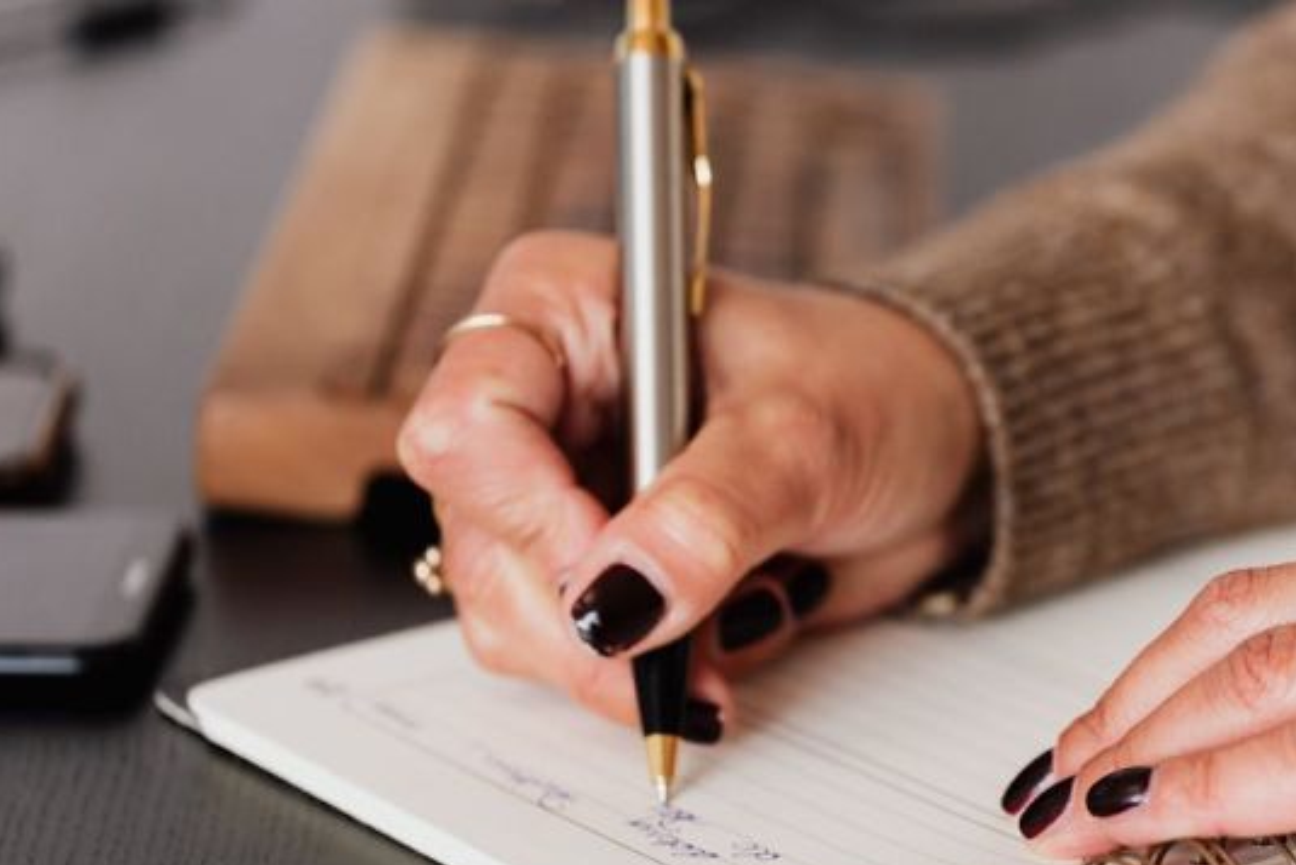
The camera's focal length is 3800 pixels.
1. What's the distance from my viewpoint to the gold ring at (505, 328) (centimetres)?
59.8cm.
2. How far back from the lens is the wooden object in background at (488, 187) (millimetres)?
814mm.
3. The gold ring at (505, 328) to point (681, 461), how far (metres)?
0.041m.
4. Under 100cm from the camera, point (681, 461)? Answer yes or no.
Yes.
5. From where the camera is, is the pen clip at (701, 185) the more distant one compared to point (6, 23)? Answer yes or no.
No.
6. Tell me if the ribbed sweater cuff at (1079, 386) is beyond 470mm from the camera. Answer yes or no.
Yes.
